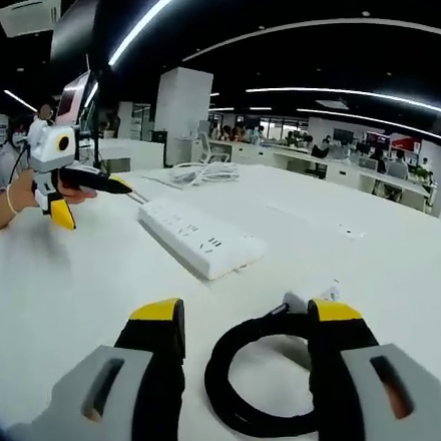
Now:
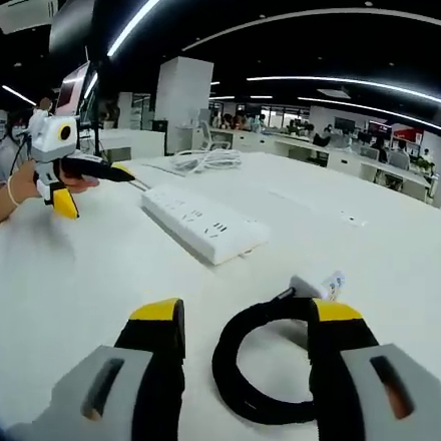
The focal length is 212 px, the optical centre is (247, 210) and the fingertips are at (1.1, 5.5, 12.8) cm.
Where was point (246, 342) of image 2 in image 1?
[238, 358]
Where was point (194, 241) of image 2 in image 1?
[190, 256]
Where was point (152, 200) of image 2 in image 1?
[149, 214]
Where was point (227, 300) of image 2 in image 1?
[221, 315]
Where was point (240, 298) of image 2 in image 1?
[234, 313]
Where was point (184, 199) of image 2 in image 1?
[181, 216]
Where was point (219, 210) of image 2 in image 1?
[215, 225]
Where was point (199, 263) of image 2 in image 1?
[195, 277]
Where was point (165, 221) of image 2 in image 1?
[162, 235]
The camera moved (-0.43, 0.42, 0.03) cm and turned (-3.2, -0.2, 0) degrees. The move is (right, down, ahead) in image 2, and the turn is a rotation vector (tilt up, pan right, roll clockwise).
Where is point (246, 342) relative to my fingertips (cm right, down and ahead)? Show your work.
In image 1: (238, 358)
Lens distortion: too large to triangulate
Depth by eye ~ 13.8 cm
Right of the camera ~ -0.1 cm
Down from the camera ~ 10.0 cm
Offset = (right, down, depth) - fingertips = (-0.1, 10.0, 13.8) - (1.1, 5.5, 12.8) = (-1.2, 4.5, 1.0) cm
If I closed now, would that point be between the fingertips? no
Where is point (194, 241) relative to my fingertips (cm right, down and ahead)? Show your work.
In image 1: (190, 256)
Lens distortion: small
With the camera's turn undone = (190, 256) rotated by (3.2, 0.2, 0) degrees = (191, 244)
Parallax in x = 191 - 194 = -3 px, too small to triangulate
Depth by eye ~ 23.4 cm
Right of the camera = (x - centre x) * depth / focal length = (194 - 247) * 23.4 / 212 = -5.8 cm
Down from the camera = (y - centre y) * depth / focal length = (241 - 210) * 23.4 / 212 = 3.4 cm
Offset = (right, down, depth) - fingertips = (-5.8, 3.4, 23.4) - (1.1, 5.5, 12.8) = (-6.9, -2.1, 10.6) cm
If I closed now, would that point be between the fingertips? no
